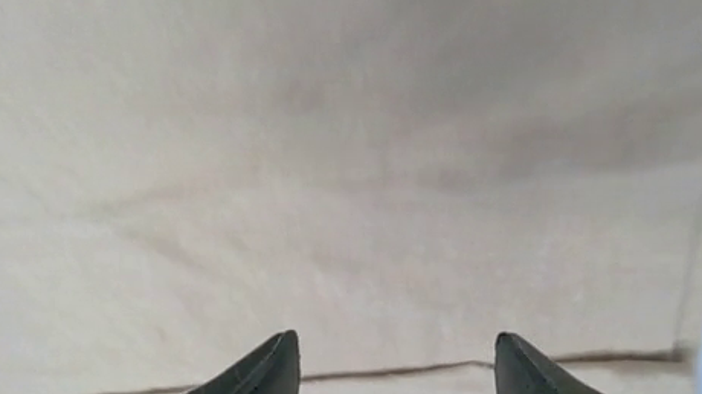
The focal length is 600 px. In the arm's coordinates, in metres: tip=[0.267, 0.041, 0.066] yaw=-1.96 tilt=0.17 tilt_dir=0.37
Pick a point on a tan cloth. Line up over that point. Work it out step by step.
Tan cloth: at (400, 129)
Going straight down, the gripper lands at: (419, 202)
Error right in the image ~ -0.006 m
Error up in the image ~ 0.027 m
Image right, in the arm's axes = (cos(yaw), sin(yaw)) = (cos(-1.96), sin(-1.96)) = (-0.379, -0.925)
Image up, in the arm's axes = (-sin(yaw), cos(yaw)) = (0.925, -0.379)
Move = error right * image right + error up * image up = -0.006 * (-0.379, -0.925) + 0.027 * (0.925, -0.379) = (0.027, -0.005) m
Goal = tip + move = (0.267, 0.041) + (0.027, -0.005) = (0.294, 0.036) m
Length of the move = sqrt(0.027**2 + (-0.005)**2) = 0.027 m
Lined up before the move (within 0.02 m)? 0.027 >= 0.02, so no
